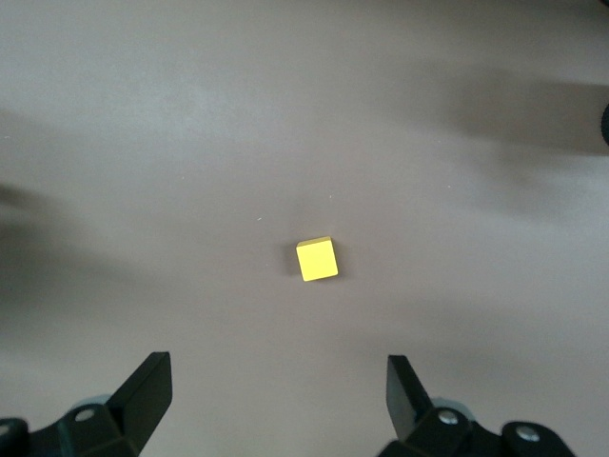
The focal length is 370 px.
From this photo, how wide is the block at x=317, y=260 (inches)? roughly 2.1 inches
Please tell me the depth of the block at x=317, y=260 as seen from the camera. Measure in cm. roughly 51.1 centimeters
